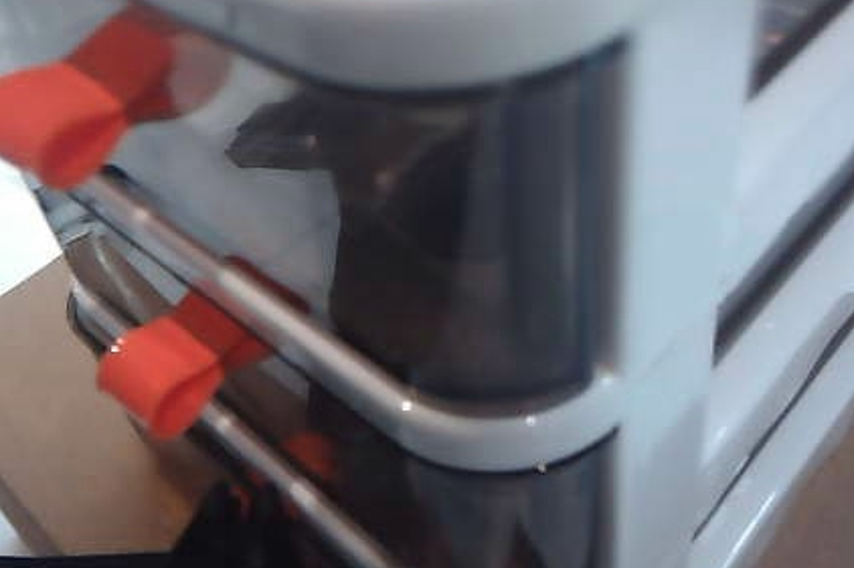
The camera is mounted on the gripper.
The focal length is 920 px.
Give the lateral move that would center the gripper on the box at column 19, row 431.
left: 2.9 inches
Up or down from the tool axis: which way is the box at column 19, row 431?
down
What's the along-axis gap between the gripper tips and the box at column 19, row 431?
4.1 inches
